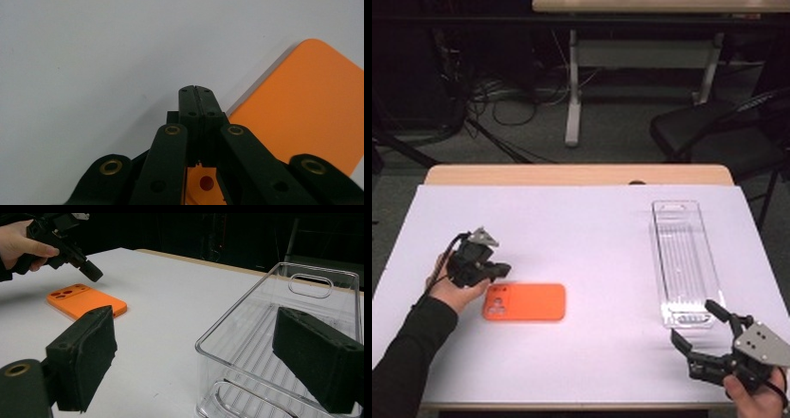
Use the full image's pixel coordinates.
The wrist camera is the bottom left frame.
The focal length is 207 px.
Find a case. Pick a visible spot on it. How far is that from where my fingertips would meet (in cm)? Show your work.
Where the fingertips would meet: pixel (192, 315), depth: about 11.2 cm
Case: pixel (86, 299), depth: about 35.7 cm
Ahead = object depth - fingertip depth = 35.7 - 11.2 = 24.5 cm
Right of the fingertips: about -16.4 cm
Down from the fingertips: about -1.3 cm
Total distance = sqrt(ahead^2 + right^2 + down^2) = sqrt(24.5^2 + (-16.4)^2 + (-1.3)^2) = 29.5 cm
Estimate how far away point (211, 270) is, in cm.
51.3
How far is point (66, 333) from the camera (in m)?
0.069
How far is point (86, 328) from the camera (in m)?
0.072
